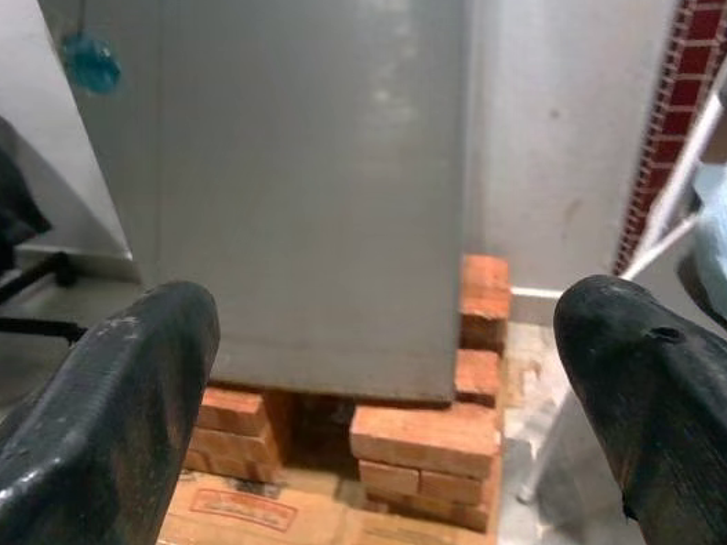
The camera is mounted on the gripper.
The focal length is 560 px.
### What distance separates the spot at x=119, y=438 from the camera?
2.5 inches

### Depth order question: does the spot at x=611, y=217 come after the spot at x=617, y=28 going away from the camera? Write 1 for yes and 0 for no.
1

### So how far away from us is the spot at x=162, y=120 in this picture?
24.9 inches

